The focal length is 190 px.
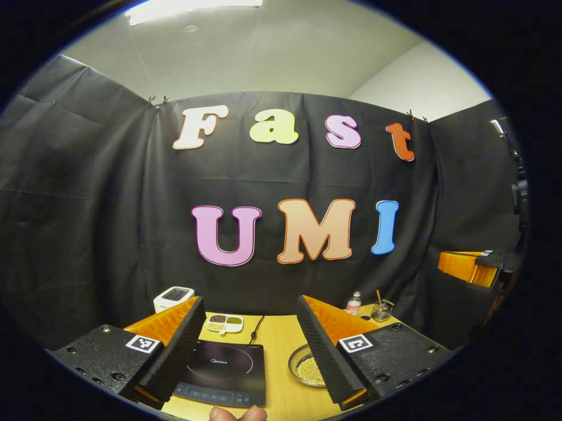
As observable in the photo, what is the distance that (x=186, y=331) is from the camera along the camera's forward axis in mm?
81

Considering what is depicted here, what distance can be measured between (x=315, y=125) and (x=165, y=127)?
0.826 metres

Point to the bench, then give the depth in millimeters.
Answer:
[280, 345], 536 millimeters

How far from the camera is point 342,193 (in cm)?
81.6

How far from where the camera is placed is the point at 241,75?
3.438ft

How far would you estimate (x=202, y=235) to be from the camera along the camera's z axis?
0.757 meters

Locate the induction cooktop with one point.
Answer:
(225, 371)

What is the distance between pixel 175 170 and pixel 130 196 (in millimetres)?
273

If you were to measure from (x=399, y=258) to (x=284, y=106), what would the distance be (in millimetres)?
1100

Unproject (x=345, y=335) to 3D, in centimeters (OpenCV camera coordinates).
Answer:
(4.1, 7.9, 7.9)

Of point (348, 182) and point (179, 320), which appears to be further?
point (348, 182)

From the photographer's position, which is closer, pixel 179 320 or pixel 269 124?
pixel 179 320

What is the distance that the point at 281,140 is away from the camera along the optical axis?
2.735 ft

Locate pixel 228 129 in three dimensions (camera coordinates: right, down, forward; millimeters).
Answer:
(-247, -461, 822)

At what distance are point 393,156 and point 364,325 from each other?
1.049 meters

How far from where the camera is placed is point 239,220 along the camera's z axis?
768 millimetres

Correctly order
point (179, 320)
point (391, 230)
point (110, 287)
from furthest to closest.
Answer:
point (391, 230)
point (110, 287)
point (179, 320)

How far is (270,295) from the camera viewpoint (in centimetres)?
77.5

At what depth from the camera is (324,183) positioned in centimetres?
81.2
